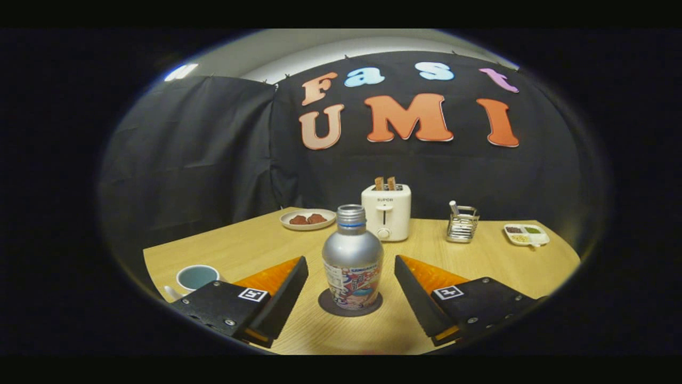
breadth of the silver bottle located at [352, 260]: 7.1 centimeters
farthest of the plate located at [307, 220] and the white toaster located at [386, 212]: the plate
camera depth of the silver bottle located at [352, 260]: 17.9 centimeters
